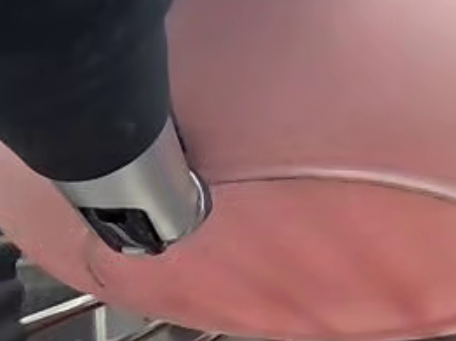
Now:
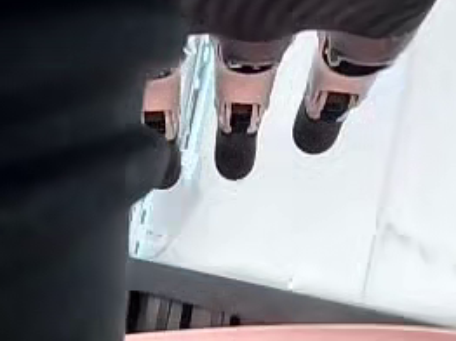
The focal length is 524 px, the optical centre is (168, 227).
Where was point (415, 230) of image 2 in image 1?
hidden
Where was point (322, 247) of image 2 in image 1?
hidden
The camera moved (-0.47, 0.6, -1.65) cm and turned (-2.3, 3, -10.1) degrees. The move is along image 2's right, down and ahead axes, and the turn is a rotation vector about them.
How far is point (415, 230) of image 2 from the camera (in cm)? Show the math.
In image 1: hidden, so can't triangulate
Estimated depth ≈ 37.3 cm
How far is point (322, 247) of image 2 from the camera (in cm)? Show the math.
In image 1: hidden, so can't triangulate
Estimated depth ≈ 39.9 cm
